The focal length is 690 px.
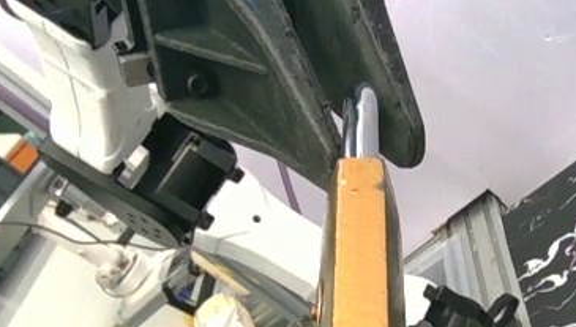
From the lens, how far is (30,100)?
0.80 metres

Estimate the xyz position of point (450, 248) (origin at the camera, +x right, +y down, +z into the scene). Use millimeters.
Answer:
(209, 109, 853)

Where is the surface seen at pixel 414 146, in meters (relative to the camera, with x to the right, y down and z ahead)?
(0.032, -0.004, 0.172)

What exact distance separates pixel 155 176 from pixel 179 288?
38.60 inches

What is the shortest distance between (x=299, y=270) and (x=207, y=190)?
0.10m

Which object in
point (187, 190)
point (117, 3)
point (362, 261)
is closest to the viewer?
point (362, 261)

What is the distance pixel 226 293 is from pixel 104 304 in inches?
79.08

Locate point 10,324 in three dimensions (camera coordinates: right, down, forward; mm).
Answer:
(-1042, 617, 2674)

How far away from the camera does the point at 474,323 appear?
0.55m

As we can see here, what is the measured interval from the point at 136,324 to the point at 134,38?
1.38 metres

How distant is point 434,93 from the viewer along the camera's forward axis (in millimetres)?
804

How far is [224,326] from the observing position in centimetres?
106.6

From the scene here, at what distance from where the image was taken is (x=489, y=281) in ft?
2.44

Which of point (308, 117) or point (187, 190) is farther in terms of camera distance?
point (187, 190)

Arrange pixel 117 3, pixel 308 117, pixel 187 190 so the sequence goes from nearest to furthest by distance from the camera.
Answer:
pixel 308 117
pixel 117 3
pixel 187 190

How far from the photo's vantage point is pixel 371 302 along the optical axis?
0.10 meters

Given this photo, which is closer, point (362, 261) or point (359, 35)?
point (362, 261)

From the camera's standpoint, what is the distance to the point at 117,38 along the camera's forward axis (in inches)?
15.83

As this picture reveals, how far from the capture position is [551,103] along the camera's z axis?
790mm

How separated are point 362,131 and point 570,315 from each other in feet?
1.77

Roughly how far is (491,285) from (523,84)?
236 millimetres

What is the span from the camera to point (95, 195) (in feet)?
1.81
